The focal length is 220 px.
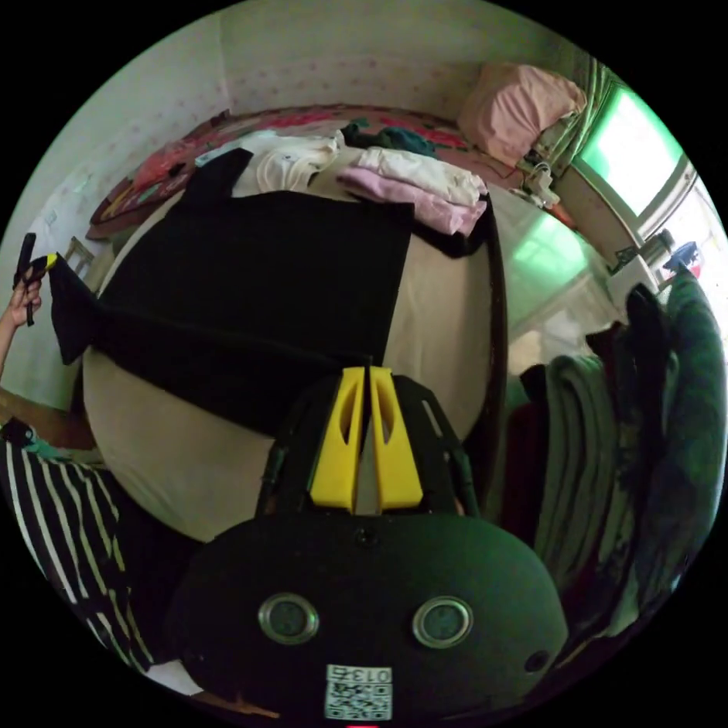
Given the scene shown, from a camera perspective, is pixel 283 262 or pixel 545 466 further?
pixel 283 262

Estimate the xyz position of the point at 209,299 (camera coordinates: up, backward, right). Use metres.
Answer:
(0.123, -0.343, -0.292)

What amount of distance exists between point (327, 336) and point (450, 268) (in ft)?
0.922

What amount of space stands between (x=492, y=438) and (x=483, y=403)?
0.230ft

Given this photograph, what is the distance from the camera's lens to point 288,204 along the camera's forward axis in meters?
0.414

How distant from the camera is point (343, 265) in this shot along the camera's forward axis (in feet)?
1.228

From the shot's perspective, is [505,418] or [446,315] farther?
[446,315]

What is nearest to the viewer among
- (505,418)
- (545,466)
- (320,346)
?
(545,466)

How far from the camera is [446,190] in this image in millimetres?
397

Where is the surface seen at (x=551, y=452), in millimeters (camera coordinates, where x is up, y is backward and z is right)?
(-93, -168, 201)

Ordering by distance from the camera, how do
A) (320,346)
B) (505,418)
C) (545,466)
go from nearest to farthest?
(545,466) < (505,418) < (320,346)

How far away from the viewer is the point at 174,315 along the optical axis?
0.331 m

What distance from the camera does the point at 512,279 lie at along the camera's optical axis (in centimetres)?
32.9

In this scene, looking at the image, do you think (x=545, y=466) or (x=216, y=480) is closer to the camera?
(x=545, y=466)

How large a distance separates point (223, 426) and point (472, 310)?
467 mm

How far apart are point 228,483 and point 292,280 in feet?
1.149

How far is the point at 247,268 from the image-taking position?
0.366 metres

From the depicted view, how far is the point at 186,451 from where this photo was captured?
27.1 centimetres

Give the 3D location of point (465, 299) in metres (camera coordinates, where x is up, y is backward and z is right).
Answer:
(0.121, -0.373, 0.189)

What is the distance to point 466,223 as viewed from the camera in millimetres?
396

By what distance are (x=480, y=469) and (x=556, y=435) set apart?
0.121 meters

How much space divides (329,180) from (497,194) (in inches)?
18.68

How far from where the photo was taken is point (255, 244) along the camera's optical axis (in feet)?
1.264
